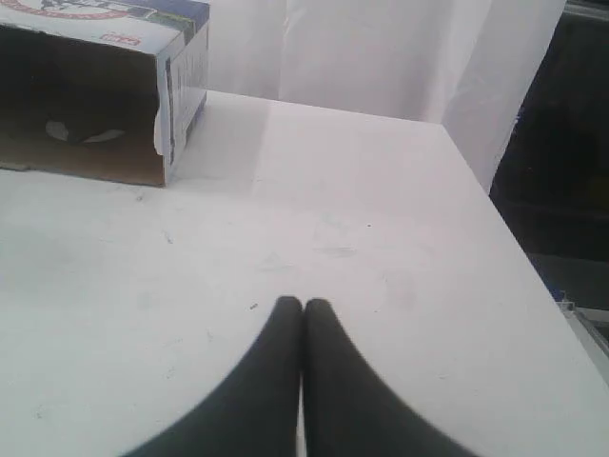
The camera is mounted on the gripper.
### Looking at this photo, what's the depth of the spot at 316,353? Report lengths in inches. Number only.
3.5

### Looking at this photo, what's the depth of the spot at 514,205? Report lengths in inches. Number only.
65.0

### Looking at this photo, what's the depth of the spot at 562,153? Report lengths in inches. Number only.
60.1

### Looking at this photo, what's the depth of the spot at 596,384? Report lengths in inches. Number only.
13.5

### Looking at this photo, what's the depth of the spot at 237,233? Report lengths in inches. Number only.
16.8

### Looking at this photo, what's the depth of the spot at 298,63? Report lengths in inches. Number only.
30.6

